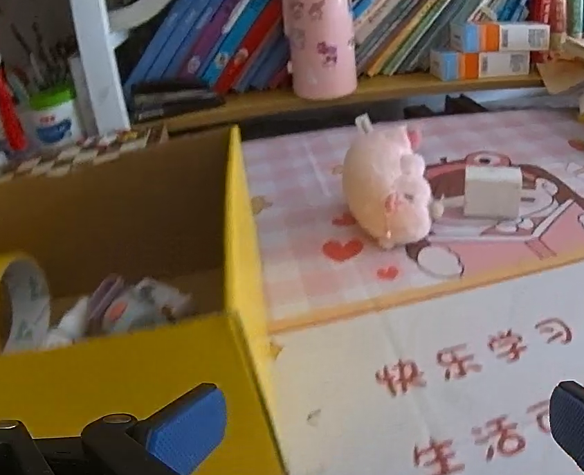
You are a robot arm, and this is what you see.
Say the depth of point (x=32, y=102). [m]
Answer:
0.685
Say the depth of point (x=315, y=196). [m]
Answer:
0.506
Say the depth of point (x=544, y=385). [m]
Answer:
0.268
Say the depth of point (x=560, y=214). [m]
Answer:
0.422
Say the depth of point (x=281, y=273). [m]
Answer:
0.402
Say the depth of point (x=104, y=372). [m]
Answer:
0.191
